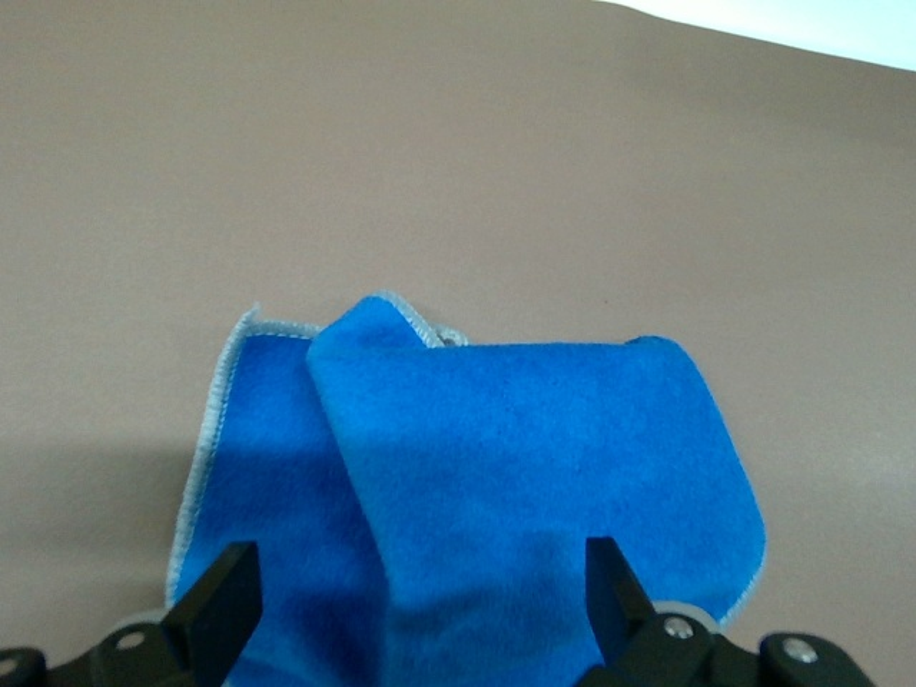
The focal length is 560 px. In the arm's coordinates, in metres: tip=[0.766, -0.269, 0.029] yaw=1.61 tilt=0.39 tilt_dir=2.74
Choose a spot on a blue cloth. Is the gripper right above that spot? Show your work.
Blue cloth: pixel (421, 485)
Spot straight below the gripper: (424, 547)
Gap right in the image ≈ -0.002 m
Gap up in the image ≈ 0.018 m
Image right, in the arm's axes = (cos(yaw), sin(yaw)) = (cos(1.61), sin(1.61)) = (-0.039, 0.999)
Image up, in the arm's axes = (-sin(yaw), cos(yaw)) = (-0.999, -0.039)
Move = gap right × image right + gap up × image up = -0.002 × (-0.039, 0.999) + 0.018 × (-0.999, -0.039) = (-0.018, -0.003) m
Goal = tip + move = (0.766, -0.269) + (-0.018, -0.003) = (0.748, -0.272) m
Length of the move = √((-0.018)² + (-0.003)²) = 0.018 m
Lined up (within 0.02 m)? 0.018 < 0.02, so yes
